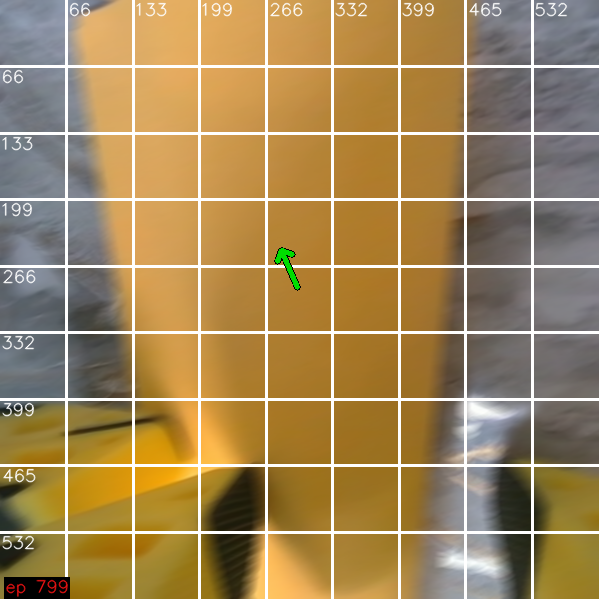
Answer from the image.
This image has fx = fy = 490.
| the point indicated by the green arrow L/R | left |
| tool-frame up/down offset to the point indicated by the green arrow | up by 4.5 centimetres |
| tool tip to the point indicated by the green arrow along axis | 0.8 centimetres |
